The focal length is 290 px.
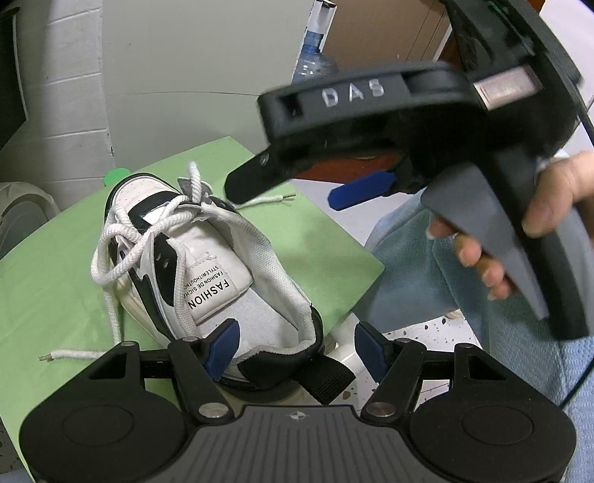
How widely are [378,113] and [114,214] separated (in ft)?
0.621

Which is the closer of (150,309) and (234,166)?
(150,309)

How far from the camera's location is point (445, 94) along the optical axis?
8.3 centimetres

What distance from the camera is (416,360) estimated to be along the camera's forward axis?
3.14 inches

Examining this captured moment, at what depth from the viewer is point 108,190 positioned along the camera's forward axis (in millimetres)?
296

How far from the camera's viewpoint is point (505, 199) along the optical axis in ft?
0.336

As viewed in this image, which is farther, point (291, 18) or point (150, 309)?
point (291, 18)

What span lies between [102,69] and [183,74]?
12.6 cm

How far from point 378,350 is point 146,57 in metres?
0.419

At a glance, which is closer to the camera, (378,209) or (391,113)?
(391,113)

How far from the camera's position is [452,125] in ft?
0.325

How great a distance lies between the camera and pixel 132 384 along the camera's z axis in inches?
2.39

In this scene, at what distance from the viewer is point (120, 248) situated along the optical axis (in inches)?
7.00

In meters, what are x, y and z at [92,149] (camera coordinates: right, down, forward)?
(-0.344, -0.162, 0.368)

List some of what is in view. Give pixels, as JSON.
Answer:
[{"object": "green mat", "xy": [50, 300]}]

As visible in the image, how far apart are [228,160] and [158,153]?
0.141 m

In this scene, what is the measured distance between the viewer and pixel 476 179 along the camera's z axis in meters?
0.110

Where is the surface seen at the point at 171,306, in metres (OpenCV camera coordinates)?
(-0.067, 0.034, 0.138)
